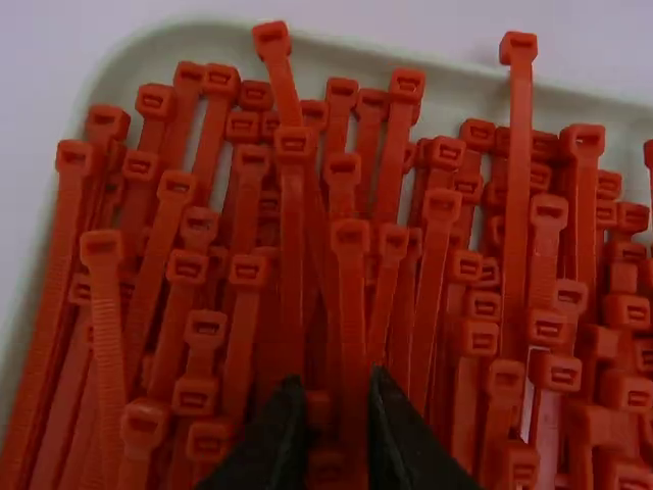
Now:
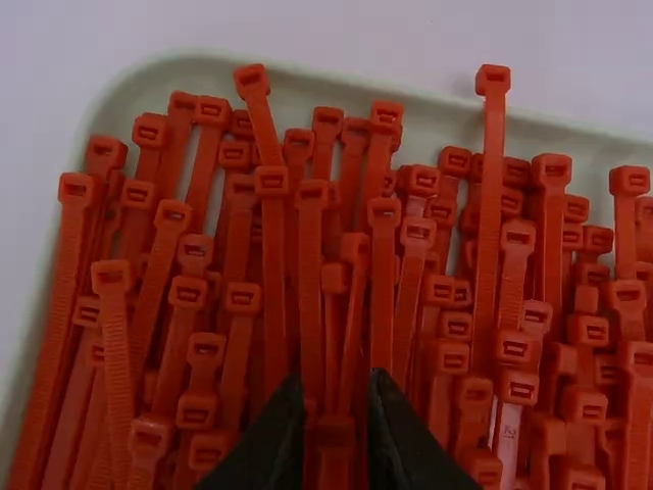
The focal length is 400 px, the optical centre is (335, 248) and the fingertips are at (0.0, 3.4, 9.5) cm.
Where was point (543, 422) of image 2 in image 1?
[584, 410]
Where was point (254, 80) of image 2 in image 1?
[275, 37]
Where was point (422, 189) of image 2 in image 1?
[446, 162]
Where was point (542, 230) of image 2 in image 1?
[573, 204]
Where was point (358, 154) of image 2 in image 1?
[375, 126]
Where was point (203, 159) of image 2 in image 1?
[210, 131]
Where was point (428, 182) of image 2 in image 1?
[452, 154]
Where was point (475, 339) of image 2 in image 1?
[505, 320]
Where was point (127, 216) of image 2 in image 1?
[128, 189]
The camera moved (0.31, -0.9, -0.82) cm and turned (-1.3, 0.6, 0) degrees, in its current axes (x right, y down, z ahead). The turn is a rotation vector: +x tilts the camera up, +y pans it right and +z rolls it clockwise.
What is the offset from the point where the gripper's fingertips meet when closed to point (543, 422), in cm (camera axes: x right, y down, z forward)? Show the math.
Match in image 1: (584, 410)
Lens distortion: small
Corrected for the turn = (584, 410) rotated by (1.3, -0.6, 0) degrees = (576, 399)
Disparity in x = 576 − 543 = 33 px
Pixels from centre = 576 − 335 = 241 px
Depth = (focal length × move right − pixels from centre × move ahead) ÷ disparity = (400 × 0.31 − 241 × (-0.82)) ÷ 33 = (124 − (-197.62)) ÷ 33 = 321.62 ÷ 33 = 9.7 cm
Right of the camera = (x − centre x) × depth ÷ focal length = (543 − 335) × 9.7 ÷ 400 = 5.0 cm
Down from the camera = (y − centre y) × depth ÷ focal length = (422 − 248) × 9.7 ÷ 400 = 4.2 cm
From the fingertips = (right, down, depth) − fingertips = (5.0, 4.2, 9.7) − (0.0, 3.4, 9.5) = (5.0, 0.8, 0.2) cm
Would the fingertips close on that exact spot? no
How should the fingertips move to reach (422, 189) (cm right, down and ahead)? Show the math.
Match in image 1: (446, 162)
Lens distortion: small
Corrected for the turn = (446, 162) rotated by (1.3, -0.6, 0) degrees = (442, 153)
Disparity in y = 153 − 189 = -36 px
Pixels from centre = 153 − 248 = -95 px
Depth = (focal length × move down − pixels from centre × move ahead) ÷ disparity = (400 × (-0.9) − (-95) × (-0.82)) ÷ (-36) = (-360 − 77.9) ÷ (-36) = -437.9 ÷ (-36) = 12.2 cm
Right of the camera = (x − centre x) × depth ÷ focal length = (422 − 335) × 12.2 ÷ 400 = 2.7 cm
Down from the camera = (y − centre y) × depth ÷ focal length = (189 − 248) × 12.2 ÷ 400 = -1.8 cm
From the fingertips = (right, down, depth) − fingertips = (2.7, -1.8, 12.2) − (0.0, 3.4, 9.5) = (2.7, -5.2, 2.7) cm
Would the fingertips close on that exact spot? no
